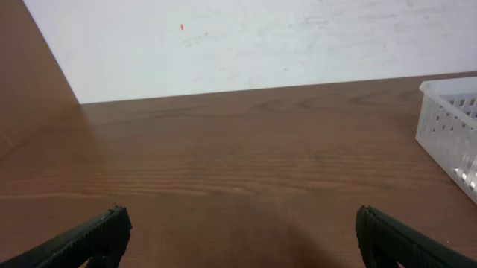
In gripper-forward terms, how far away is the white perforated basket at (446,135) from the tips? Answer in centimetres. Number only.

19.5

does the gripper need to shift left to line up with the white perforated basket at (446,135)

no

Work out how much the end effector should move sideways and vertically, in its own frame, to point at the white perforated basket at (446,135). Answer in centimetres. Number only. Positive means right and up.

[25.5, -5.9]

